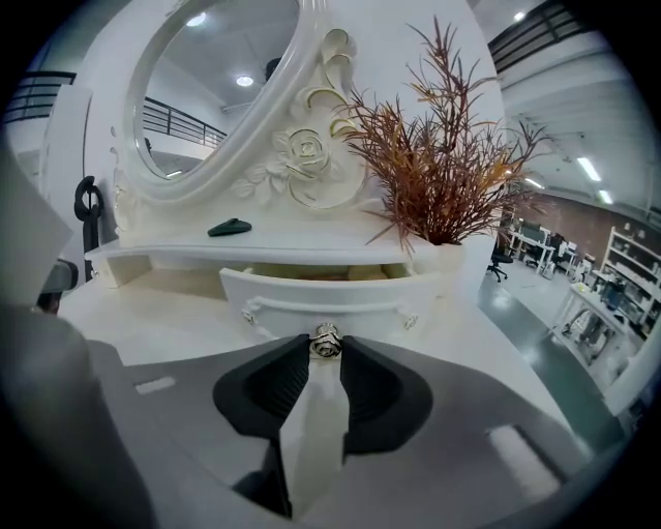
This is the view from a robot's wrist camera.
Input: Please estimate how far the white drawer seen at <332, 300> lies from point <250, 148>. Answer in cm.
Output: Around 23.7 cm, point to point.
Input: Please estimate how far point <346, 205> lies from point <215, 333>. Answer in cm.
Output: Around 23.5 cm, point to point.
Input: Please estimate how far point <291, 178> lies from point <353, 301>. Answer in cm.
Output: Around 19.0 cm, point to point.
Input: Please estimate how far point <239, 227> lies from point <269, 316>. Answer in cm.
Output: Around 11.4 cm, point to point.
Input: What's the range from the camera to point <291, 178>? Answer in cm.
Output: I'd estimate 20.2 cm.
